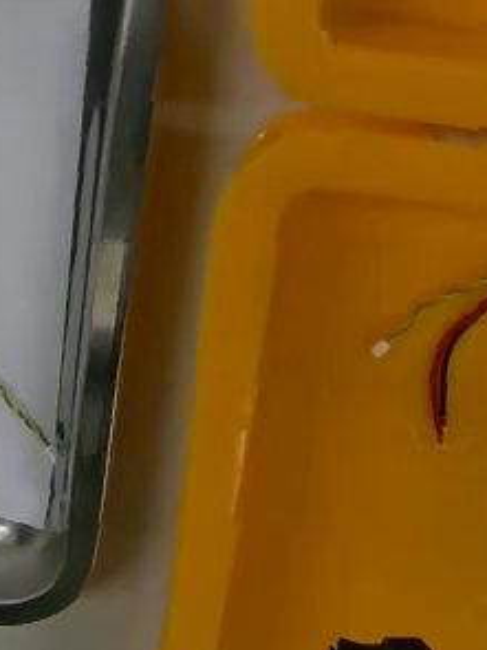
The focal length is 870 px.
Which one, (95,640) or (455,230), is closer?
(455,230)

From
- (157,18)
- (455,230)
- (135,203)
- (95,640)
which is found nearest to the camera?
(157,18)

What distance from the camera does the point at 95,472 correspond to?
0.935 ft

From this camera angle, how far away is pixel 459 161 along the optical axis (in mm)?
203

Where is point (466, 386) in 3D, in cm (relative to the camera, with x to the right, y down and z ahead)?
(7.2, 1.9, 29.8)

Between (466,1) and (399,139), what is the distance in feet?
0.247

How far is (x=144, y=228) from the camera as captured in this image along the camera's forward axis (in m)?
0.281

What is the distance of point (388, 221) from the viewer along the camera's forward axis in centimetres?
27.6

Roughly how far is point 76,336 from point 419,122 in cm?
14.2

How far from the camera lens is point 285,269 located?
283 millimetres

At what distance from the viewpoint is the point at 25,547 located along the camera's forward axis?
318 mm

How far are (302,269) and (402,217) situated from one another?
3.5 centimetres

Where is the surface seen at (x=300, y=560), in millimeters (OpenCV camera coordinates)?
(20, 84, 327)

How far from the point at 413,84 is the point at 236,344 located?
7.6cm

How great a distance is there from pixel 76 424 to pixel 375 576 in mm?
126

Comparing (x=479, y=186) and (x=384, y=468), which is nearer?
(x=479, y=186)

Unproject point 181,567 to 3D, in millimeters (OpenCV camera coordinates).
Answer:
(-18, 67, 250)

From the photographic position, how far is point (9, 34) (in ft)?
0.832

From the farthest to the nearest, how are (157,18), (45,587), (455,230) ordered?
(45,587), (455,230), (157,18)

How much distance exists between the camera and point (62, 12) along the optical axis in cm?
25.1

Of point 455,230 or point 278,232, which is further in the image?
point 455,230

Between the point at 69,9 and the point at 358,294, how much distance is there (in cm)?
12.7

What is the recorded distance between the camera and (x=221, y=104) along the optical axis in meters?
0.265
